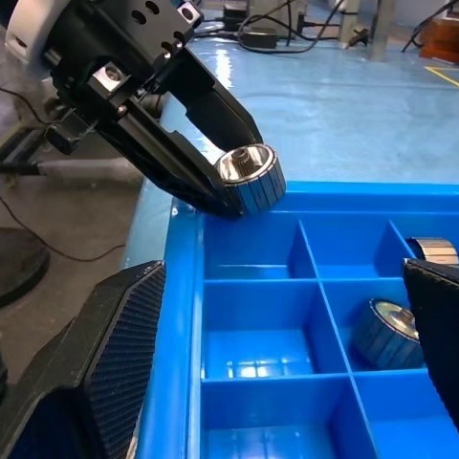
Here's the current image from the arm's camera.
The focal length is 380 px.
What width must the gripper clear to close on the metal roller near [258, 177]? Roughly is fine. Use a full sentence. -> The physical width of the metal roller near [258, 177] comes out to 3 centimeters.
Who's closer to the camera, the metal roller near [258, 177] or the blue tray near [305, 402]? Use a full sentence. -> Of the metal roller near [258, 177] and the blue tray near [305, 402], the one in front from the camera's view is the blue tray.
